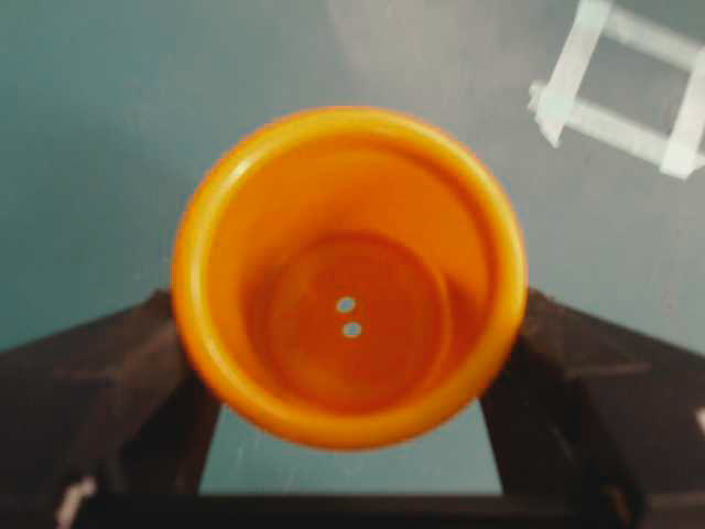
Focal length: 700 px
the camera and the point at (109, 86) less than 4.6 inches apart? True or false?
False.
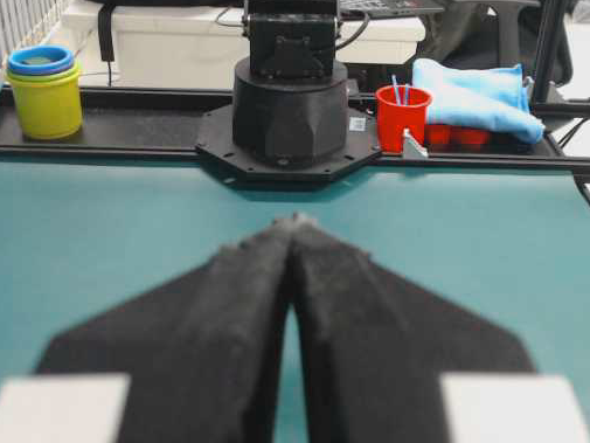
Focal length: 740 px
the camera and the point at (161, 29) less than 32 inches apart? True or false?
False.
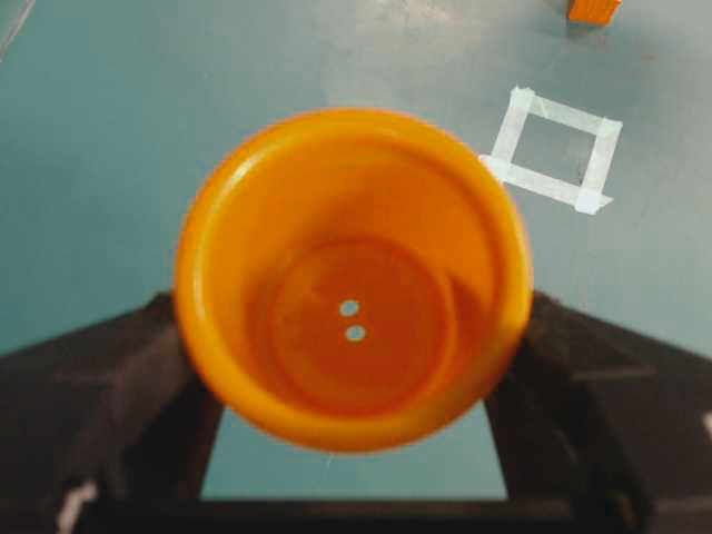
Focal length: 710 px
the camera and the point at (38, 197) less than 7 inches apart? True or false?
False.
